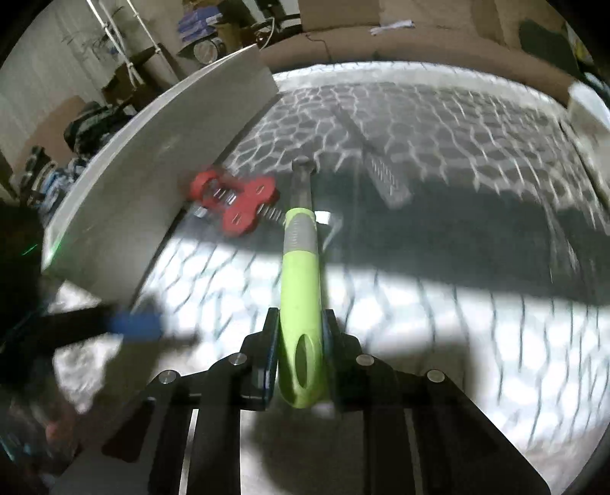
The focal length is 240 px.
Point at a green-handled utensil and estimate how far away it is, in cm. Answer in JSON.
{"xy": [299, 363], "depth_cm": 9.6}
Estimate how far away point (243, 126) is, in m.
0.288
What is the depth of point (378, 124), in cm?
22.6
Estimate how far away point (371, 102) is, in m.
0.257
